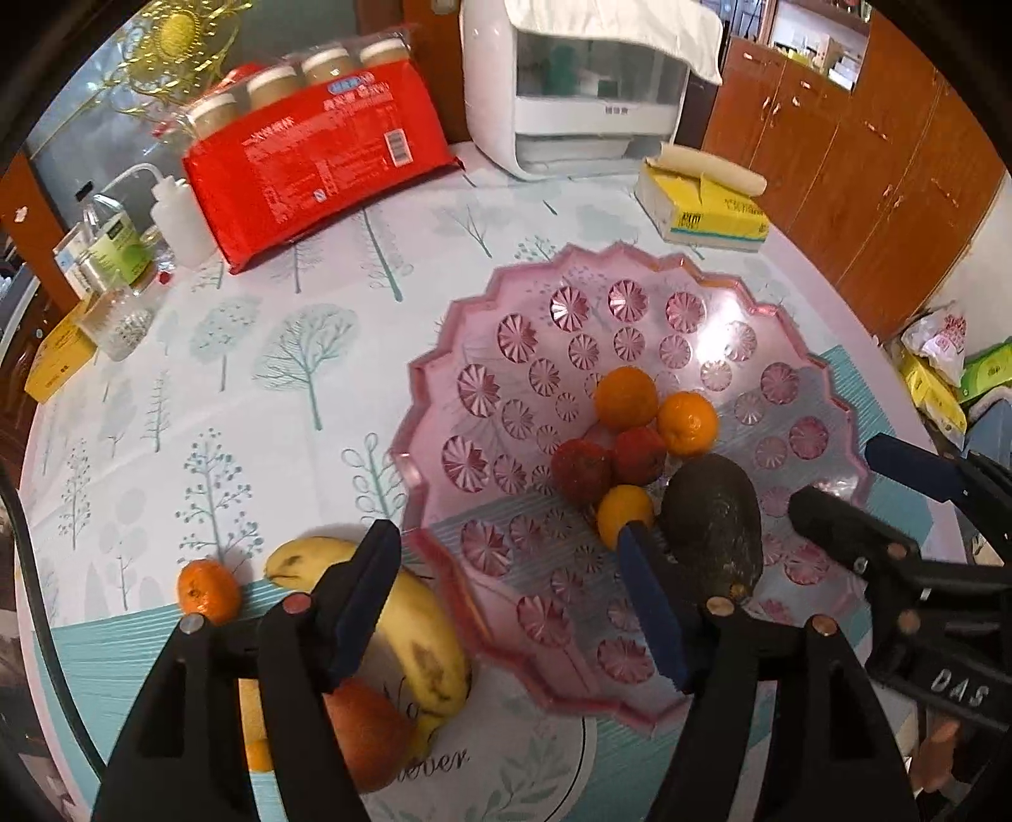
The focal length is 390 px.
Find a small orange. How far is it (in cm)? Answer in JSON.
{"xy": [627, 392], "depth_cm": 21.9}
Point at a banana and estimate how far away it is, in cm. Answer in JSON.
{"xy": [412, 623], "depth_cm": 16.6}
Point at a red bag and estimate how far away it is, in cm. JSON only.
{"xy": [324, 149], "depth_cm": 28.7}
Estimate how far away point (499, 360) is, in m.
0.219
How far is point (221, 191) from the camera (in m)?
0.251
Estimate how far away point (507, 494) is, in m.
0.200
